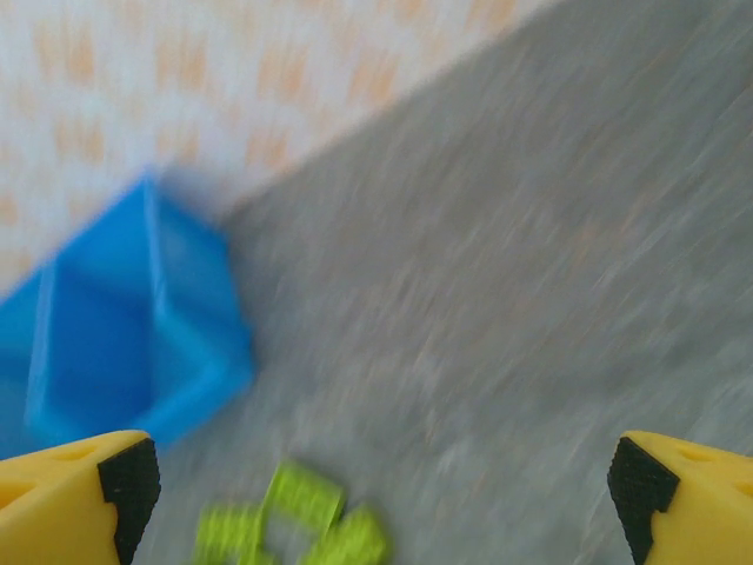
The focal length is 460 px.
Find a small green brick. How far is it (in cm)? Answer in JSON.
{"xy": [299, 493], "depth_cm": 34.5}
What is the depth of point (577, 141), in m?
0.378
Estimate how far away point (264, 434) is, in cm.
39.7
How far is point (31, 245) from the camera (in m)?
0.562
